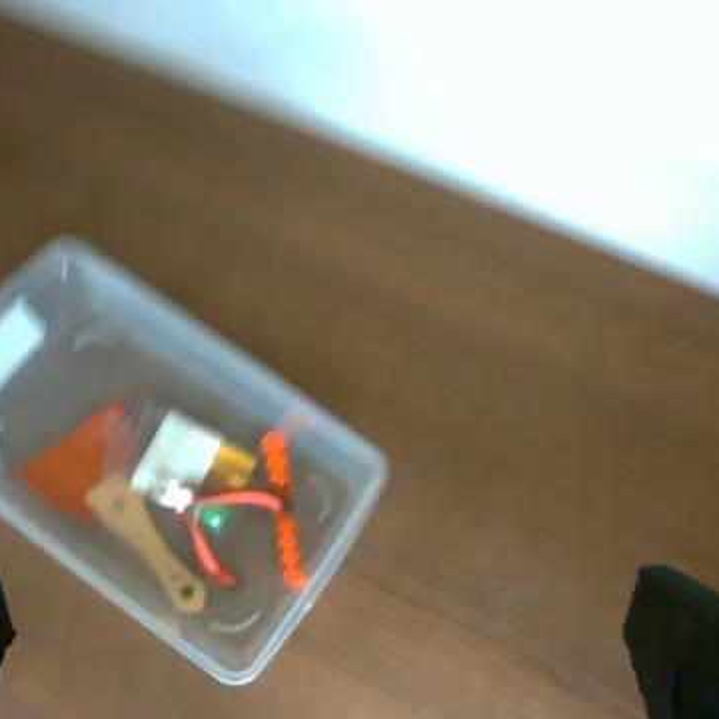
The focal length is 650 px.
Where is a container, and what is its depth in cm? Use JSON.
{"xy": [72, 342], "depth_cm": 57.6}
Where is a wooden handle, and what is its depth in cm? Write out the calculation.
Location: (118, 506)
Endpoints: (100, 484), (202, 604)
Size in pixels = sqrt((202 - 100)**2 + (604 - 484)**2) = 157 px
Real size ~ 12.6 cm
Depth = focal length * real size / size in pixels = 650 * 12.6 / 157 = 52.2 cm
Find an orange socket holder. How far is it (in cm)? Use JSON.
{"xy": [272, 442], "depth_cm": 54.2}
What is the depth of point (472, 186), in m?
0.679
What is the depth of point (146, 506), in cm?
52.4
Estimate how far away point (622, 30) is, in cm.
47.7
